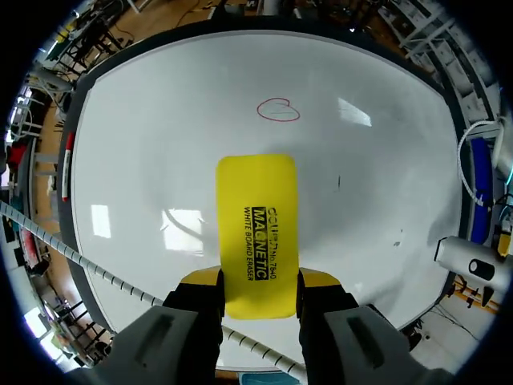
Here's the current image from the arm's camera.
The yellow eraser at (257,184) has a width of 4.2 centimeters.
